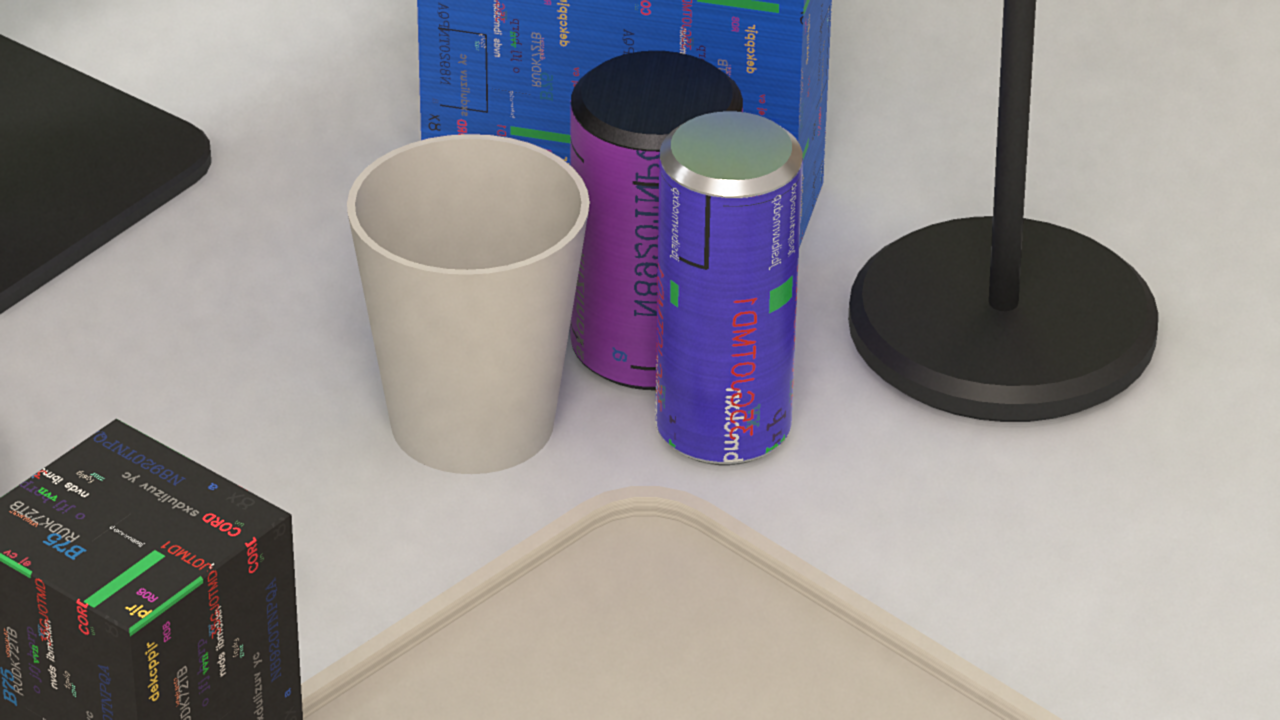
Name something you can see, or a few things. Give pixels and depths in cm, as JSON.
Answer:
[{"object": "cup", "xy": [474, 325], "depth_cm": 147.4}]

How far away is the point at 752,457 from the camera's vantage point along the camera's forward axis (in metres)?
1.531

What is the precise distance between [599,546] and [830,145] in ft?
0.943

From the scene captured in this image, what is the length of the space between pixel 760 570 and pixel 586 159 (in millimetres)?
171

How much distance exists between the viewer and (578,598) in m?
1.468

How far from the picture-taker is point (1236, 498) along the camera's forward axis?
1523 millimetres

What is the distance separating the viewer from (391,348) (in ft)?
4.920

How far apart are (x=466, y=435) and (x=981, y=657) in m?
0.216

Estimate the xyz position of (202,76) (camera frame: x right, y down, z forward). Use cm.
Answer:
(-19.2, -12.4, 174.6)

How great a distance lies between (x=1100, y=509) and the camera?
4.977 feet

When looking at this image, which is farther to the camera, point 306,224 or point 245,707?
point 306,224

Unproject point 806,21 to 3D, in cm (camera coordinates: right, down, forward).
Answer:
(6.6, -13.4, 157.4)

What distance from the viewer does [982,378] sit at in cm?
155.1

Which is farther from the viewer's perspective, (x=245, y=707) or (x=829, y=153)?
(x=829, y=153)

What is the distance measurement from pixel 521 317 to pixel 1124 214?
31.7 centimetres

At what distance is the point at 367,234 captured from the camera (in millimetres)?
1509

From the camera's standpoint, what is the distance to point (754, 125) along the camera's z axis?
4.863 feet

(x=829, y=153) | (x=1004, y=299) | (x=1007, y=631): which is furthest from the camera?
(x=829, y=153)
